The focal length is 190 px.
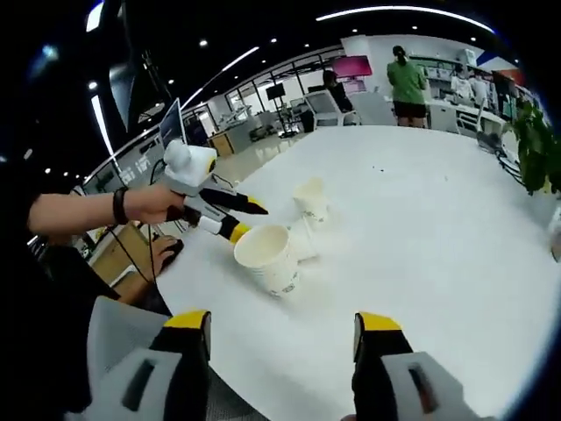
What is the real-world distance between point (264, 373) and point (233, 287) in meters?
0.173

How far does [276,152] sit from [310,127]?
3.707 ft

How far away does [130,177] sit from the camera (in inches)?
153.69

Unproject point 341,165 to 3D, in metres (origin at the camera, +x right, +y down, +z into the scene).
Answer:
(0.195, -0.193, 0.562)

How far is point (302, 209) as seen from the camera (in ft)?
1.130

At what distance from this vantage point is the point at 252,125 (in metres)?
4.552

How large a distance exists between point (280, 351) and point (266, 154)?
11.909ft

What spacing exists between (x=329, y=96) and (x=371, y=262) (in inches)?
79.41

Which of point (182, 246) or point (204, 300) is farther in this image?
point (182, 246)

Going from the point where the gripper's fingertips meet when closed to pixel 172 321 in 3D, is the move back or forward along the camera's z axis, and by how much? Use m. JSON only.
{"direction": "back", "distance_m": 0.047}

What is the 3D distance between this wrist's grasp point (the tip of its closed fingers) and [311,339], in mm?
130

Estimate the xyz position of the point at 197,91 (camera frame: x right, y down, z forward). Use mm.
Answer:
(-2345, -3689, 3747)

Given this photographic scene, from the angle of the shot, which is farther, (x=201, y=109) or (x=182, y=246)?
(x=201, y=109)

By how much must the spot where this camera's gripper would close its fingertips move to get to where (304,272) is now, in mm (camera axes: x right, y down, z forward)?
(27, 26, 173)

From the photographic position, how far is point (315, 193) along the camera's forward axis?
323mm

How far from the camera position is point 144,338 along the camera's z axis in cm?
21.0

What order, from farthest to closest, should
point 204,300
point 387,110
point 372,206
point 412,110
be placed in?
point 412,110 > point 387,110 > point 372,206 > point 204,300

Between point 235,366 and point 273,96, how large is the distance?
4.416m

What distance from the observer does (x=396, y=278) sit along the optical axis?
9.02 inches

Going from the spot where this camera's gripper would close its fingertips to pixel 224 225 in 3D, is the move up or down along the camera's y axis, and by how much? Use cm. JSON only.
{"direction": "up", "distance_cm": 5.3}

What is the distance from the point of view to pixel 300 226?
0.289 metres

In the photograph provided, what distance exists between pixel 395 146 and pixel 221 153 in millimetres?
4672

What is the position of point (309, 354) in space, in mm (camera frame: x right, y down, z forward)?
(36, 168, 192)

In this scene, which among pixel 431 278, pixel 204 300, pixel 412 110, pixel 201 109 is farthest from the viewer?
pixel 201 109

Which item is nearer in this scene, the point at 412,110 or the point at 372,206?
the point at 372,206

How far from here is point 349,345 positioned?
185mm

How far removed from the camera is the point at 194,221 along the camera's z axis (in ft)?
0.859
